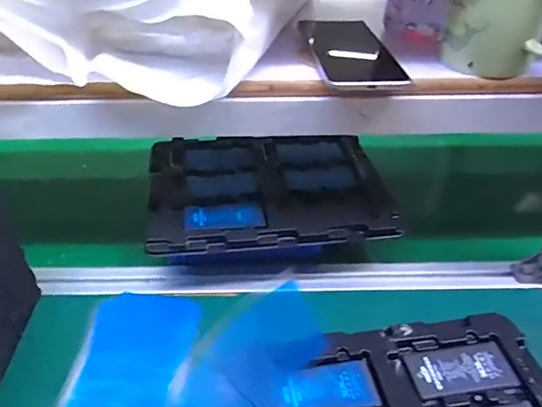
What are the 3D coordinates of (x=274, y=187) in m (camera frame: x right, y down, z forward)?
(0.004, -0.019, 0.625)

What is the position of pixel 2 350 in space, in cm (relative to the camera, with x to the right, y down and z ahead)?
(-26.1, 14.3, 49.1)

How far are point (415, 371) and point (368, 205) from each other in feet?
0.685

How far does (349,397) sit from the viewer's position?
43.3cm

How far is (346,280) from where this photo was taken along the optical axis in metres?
0.596

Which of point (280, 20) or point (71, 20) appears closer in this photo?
point (71, 20)

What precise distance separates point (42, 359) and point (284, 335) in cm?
24.3

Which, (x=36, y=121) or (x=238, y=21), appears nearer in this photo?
(x=238, y=21)

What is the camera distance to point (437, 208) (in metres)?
1.007

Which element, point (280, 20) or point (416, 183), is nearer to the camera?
point (280, 20)

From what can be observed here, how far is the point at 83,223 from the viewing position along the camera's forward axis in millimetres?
1042

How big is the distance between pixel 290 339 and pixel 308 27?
418mm

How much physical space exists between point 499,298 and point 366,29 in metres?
0.332

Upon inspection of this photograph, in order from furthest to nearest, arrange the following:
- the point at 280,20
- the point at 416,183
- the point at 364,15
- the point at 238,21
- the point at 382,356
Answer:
the point at 416,183, the point at 364,15, the point at 280,20, the point at 382,356, the point at 238,21

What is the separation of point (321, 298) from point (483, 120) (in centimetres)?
24.9

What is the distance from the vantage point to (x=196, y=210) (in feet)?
1.928

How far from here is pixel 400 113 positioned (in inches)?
19.71

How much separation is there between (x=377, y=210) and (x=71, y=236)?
70.2 cm

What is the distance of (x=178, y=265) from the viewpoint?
61.6 cm

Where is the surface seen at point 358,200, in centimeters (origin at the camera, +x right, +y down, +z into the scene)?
(10.3, -0.4, 61.4)

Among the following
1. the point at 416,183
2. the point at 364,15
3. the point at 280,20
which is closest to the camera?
the point at 280,20

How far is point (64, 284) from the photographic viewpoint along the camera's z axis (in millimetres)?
585

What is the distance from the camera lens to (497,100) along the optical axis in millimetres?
496
